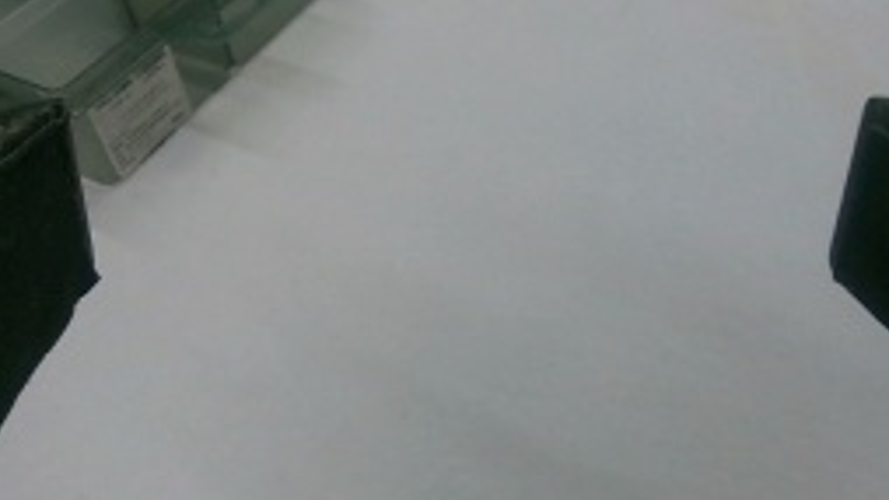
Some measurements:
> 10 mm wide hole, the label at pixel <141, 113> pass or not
no
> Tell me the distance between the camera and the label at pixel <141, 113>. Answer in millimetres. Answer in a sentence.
The distance from the camera to the label at pixel <141, 113> is 240 mm.
